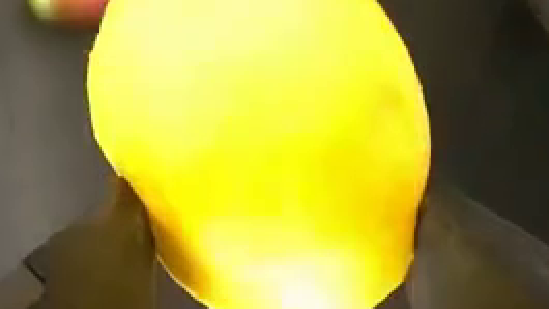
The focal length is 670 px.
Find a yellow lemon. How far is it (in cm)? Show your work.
Location: (259, 113)
Edge pixels: (87, 95), (427, 158)
Span in the image = √((427 − 87)² + (158 − 95)²) = 346 px
Actual span ≈ 5.4 cm
Distance from the camera = focal length × actual span / span in the image = 670 × 5.4 / 346 = 10.5 cm
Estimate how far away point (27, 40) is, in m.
0.27
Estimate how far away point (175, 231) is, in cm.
10.0
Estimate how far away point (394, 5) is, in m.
0.32
